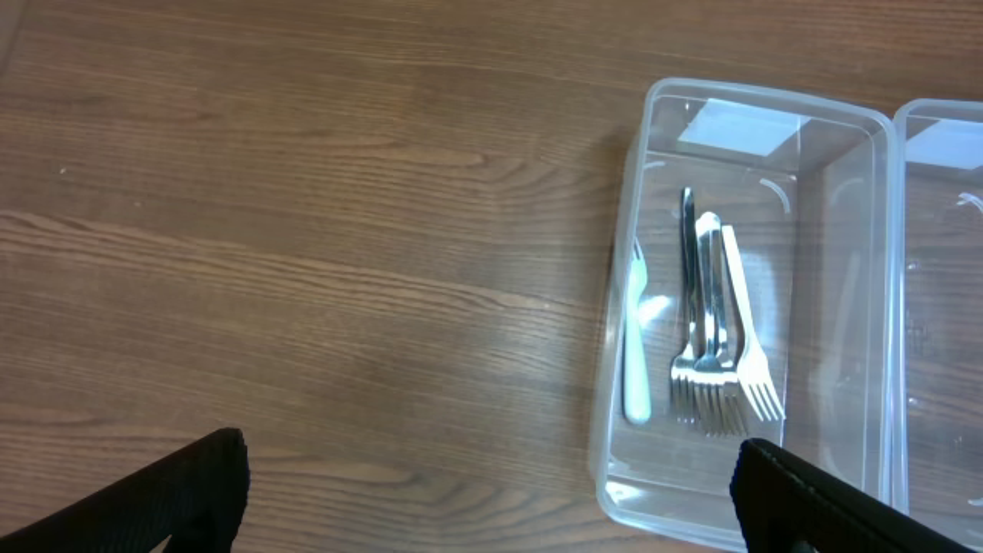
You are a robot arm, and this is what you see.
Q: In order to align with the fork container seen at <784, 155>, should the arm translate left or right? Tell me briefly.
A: Right, as far as I can tell.
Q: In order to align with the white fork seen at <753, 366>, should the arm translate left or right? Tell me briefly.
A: Right, as far as I can tell.
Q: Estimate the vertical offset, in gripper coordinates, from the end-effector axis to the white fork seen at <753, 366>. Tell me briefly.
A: Move 17.8 centimetres down.
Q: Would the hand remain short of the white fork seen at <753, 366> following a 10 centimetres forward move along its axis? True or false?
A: True.
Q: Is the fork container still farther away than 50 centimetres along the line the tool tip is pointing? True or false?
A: False.
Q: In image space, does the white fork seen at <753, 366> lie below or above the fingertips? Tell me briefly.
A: The white fork seen at <753, 366> appears above the fingertips in the photo.
